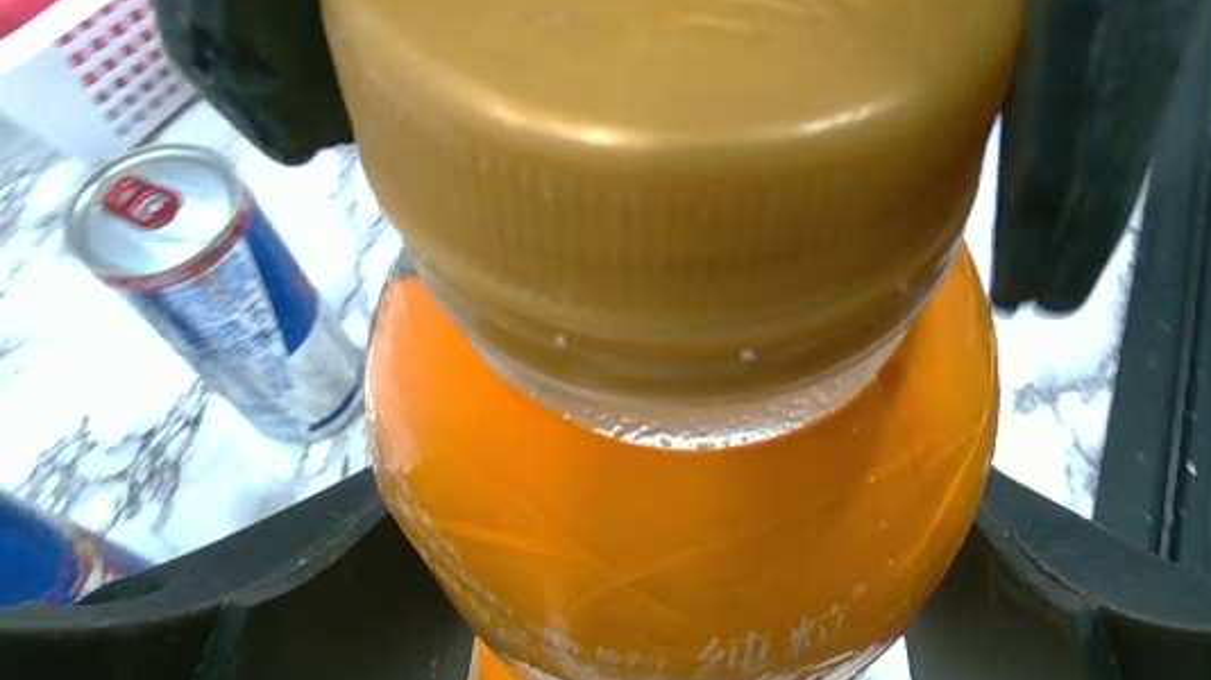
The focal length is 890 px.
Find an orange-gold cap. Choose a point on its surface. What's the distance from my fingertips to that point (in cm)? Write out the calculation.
Where the fingertips would meet: at (693, 424), depth ~ 14.9 cm
Orange-gold cap: at (672, 19), depth ~ 4.5 cm
Ahead = object depth - fingertip depth = 4.5 - 14.9 = -10.4 cm
Right of the fingertips ~ 0.3 cm
Down from the fingertips ~ -3.3 cm
Total distance = sqrt(ahead**2 + right**2 + down**2) = sqrt((-10.4)**2 + 0.3**2 + (-3.3)**2) = 10.9 cm
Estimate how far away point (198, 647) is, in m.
0.063
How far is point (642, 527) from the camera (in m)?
0.071
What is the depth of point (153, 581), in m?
0.078
